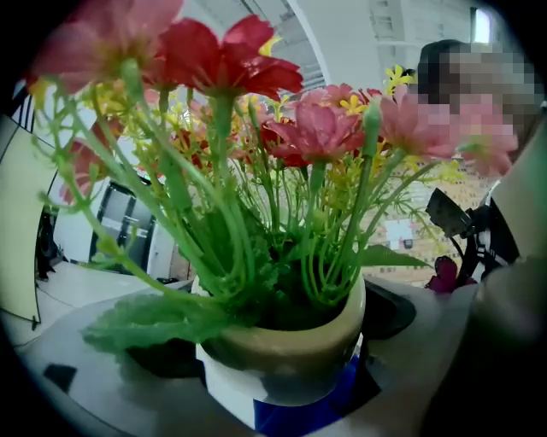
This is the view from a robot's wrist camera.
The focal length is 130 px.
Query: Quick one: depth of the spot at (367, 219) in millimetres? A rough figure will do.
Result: 1260 millimetres
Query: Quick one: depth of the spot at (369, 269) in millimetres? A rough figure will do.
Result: 1115 millimetres
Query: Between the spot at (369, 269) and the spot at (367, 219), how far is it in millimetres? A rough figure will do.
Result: 532 millimetres
